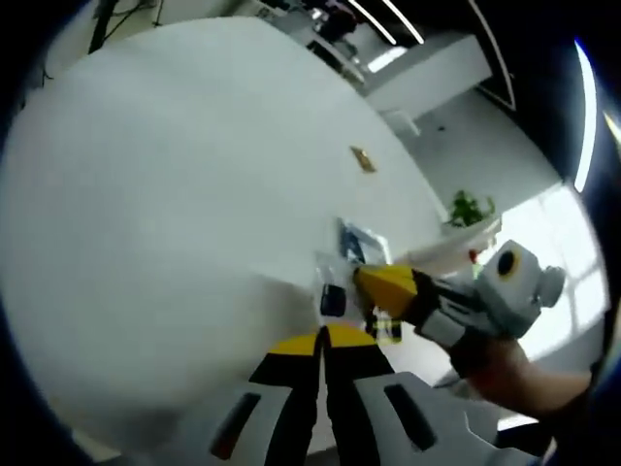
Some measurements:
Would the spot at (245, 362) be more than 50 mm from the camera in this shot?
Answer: Yes.
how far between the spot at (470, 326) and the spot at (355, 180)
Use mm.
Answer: 281
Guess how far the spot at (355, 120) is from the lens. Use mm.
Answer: 527
